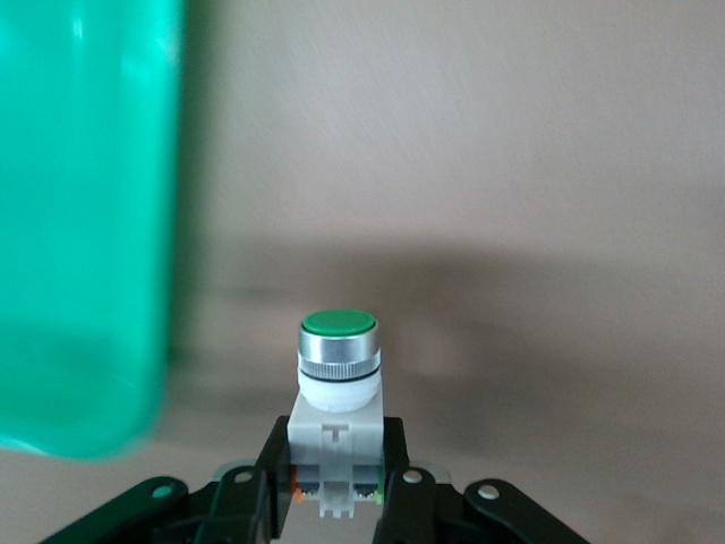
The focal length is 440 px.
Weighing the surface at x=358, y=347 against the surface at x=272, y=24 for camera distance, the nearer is the surface at x=358, y=347.
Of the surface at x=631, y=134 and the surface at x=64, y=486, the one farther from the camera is the surface at x=64, y=486.
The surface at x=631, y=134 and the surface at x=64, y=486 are 32.2 cm apart.
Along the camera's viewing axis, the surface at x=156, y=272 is 17.0 cm out.
